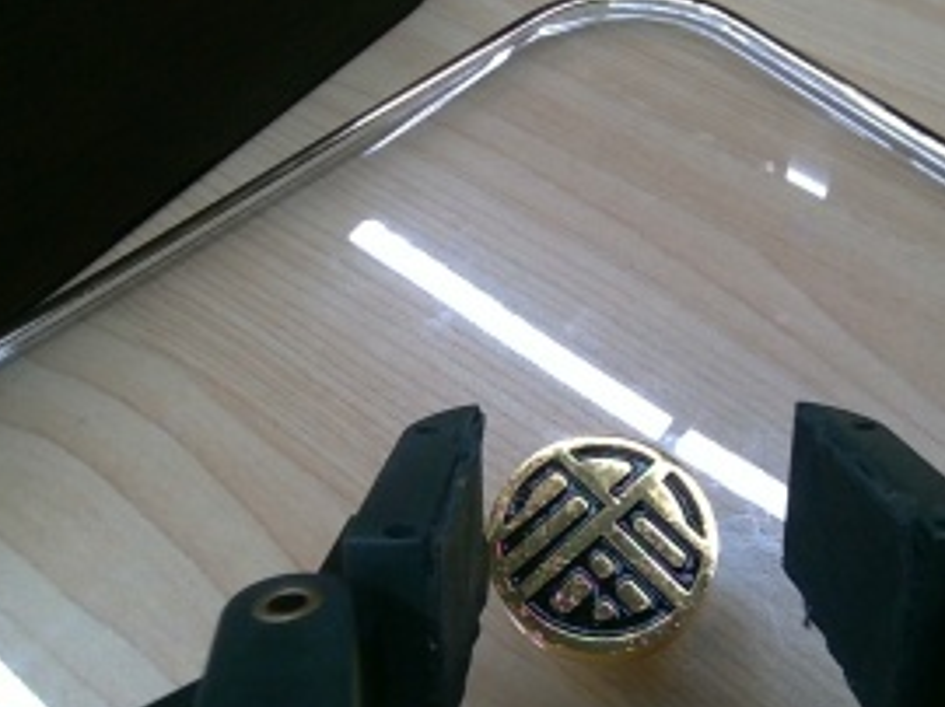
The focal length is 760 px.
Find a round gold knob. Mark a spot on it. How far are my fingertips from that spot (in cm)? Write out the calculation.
Where the fingertips would meet: at (632, 453), depth ≈ 11.2 cm
Round gold knob: at (603, 533), depth ≈ 10.4 cm
Ahead = object depth - fingertip depth = 10.4 - 11.2 = -0.8 cm
Right of the fingertips ≈ -0.5 cm
Down from the fingertips ≈ 1.0 cm
Total distance = √(ahead² + right² + down²) = √((-0.8)² + (-0.5)² + 1.0²) = 1.4 cm
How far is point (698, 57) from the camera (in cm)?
20.0
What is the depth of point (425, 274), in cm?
17.0
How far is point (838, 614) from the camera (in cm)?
8.7
